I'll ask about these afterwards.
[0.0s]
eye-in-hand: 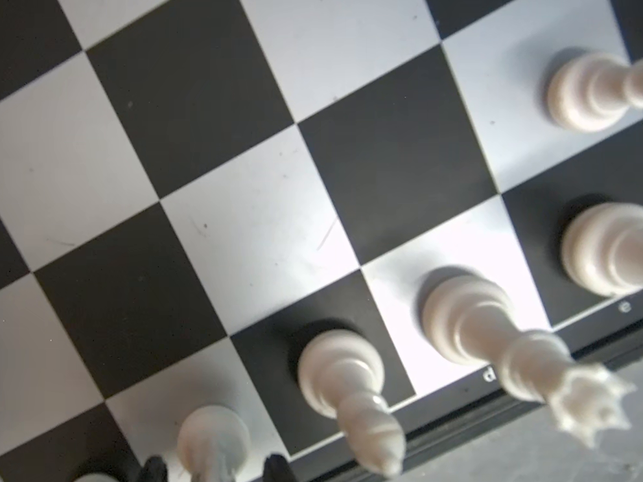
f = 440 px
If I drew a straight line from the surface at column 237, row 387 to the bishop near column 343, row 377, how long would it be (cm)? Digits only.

2.8

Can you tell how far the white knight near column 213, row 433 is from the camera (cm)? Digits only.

10.1

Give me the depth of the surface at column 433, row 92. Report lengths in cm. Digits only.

10.7

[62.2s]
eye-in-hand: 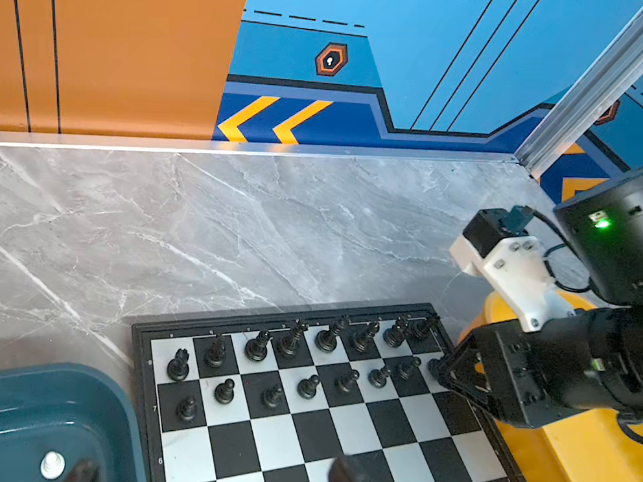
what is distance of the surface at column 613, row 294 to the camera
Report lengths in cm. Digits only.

29.5

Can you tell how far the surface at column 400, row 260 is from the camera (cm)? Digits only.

56.5

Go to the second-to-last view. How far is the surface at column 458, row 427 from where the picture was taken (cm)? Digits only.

12.3

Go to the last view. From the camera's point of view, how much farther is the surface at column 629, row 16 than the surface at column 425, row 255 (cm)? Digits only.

14.7

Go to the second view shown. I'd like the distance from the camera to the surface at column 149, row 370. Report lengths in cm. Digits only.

33.1

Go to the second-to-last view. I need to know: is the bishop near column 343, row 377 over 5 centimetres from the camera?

Yes

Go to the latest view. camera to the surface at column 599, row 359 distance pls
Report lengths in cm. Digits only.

31.5

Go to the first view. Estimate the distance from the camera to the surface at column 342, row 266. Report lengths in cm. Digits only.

10.9

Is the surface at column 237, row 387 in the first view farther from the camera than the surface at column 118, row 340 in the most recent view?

No

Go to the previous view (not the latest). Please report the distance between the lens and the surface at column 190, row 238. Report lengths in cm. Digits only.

10.0

